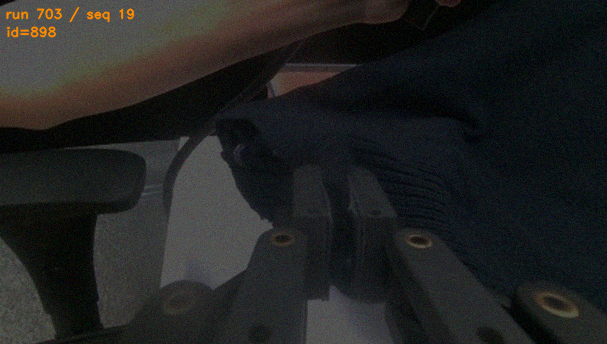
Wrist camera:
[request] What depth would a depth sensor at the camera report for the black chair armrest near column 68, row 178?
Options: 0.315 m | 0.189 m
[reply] 0.315 m
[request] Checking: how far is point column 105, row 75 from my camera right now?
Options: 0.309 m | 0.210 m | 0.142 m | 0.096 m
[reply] 0.210 m
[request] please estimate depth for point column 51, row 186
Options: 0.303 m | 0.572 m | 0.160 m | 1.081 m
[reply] 0.303 m
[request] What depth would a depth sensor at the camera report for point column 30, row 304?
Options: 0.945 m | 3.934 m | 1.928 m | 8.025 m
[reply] 0.945 m
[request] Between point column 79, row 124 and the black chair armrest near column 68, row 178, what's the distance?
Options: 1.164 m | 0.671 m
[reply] 1.164 m
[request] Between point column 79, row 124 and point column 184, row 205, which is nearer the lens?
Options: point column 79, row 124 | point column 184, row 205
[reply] point column 184, row 205
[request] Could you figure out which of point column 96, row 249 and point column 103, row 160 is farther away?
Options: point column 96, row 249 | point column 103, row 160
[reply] point column 96, row 249
